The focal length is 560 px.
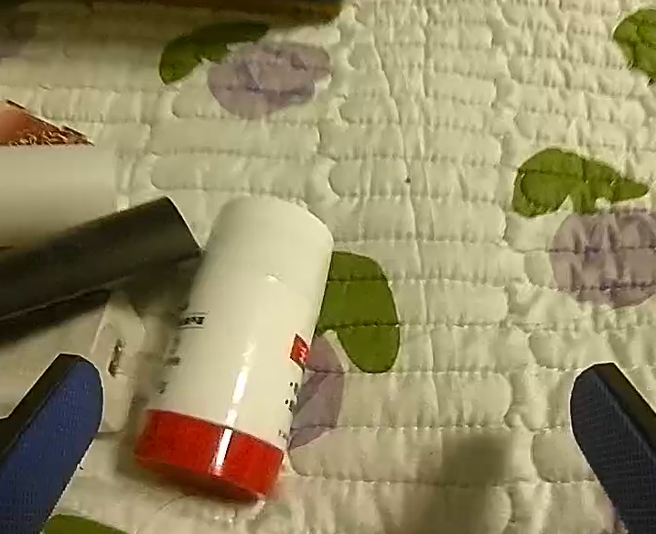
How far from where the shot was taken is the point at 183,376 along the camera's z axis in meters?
0.127

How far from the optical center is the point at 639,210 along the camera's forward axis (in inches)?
6.55

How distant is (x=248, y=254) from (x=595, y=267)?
0.102 meters

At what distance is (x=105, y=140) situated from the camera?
0.196 metres

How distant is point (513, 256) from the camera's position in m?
0.162

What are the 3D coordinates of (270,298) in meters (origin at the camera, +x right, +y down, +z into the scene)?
(-0.014, 0.008, 0.139)

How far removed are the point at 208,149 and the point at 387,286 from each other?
0.264ft

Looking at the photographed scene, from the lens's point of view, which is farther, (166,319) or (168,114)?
(168,114)

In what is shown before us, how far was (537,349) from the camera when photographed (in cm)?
14.6

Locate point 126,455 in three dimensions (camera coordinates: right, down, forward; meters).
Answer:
(-0.054, 0.052, 0.140)

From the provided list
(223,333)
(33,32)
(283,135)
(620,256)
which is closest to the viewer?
(223,333)

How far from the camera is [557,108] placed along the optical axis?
0.632 feet

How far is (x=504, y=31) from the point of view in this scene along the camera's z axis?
209 mm

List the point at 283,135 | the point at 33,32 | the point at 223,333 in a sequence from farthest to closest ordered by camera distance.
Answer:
the point at 33,32
the point at 283,135
the point at 223,333

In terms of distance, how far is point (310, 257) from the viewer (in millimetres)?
149

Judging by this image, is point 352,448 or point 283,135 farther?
point 283,135

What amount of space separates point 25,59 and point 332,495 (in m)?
0.214

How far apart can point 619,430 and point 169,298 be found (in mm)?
124

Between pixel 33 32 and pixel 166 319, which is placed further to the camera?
pixel 33 32

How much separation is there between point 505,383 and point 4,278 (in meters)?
0.134

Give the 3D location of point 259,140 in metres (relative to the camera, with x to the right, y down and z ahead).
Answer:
(-0.024, -0.043, 0.191)

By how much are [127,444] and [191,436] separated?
0.108ft

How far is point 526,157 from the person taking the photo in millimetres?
181
